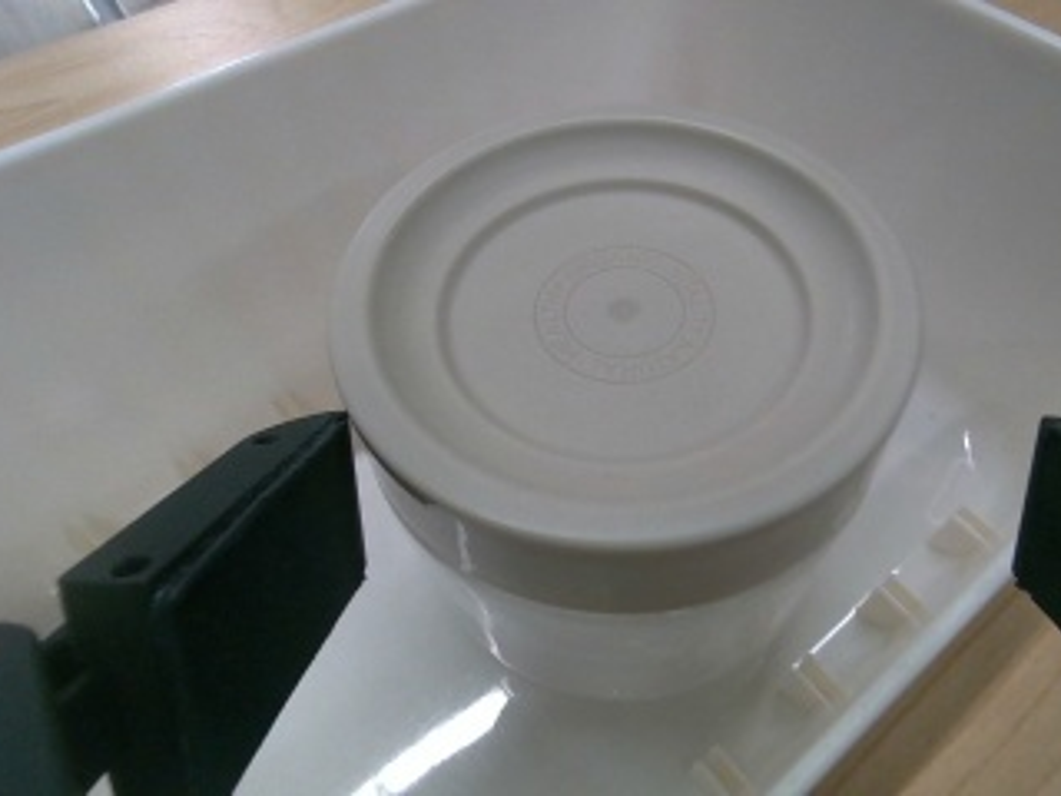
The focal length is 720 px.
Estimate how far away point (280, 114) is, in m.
0.135
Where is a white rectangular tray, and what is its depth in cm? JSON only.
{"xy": [137, 240], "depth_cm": 13.1}
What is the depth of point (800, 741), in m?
0.145
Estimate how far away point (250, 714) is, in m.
0.068
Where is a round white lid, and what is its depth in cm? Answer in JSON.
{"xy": [628, 313], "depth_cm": 10.2}
